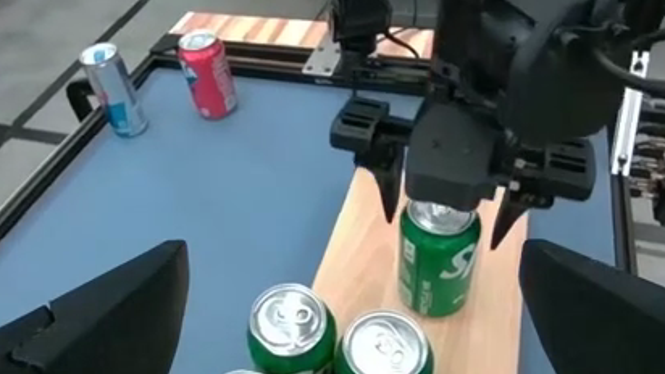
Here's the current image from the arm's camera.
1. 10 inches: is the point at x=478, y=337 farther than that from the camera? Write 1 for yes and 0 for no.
1
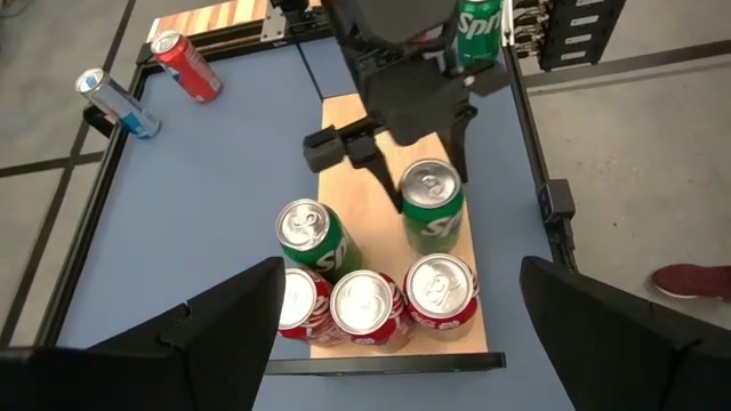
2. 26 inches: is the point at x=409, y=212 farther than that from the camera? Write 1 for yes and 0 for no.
0
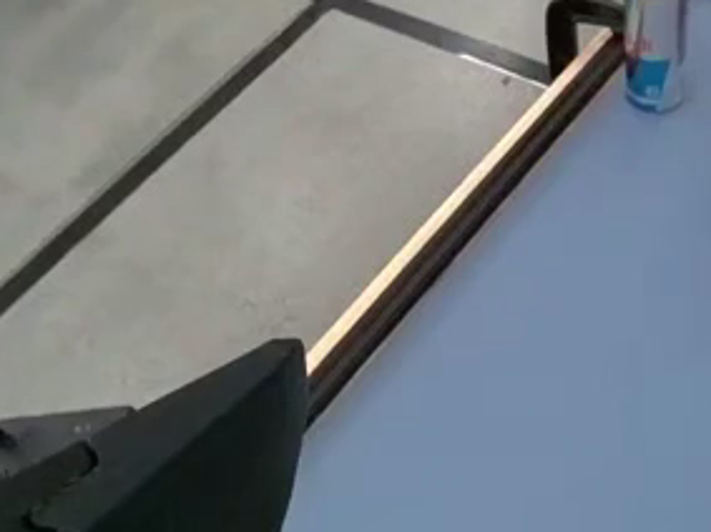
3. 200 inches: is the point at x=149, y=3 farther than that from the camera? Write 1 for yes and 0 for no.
0
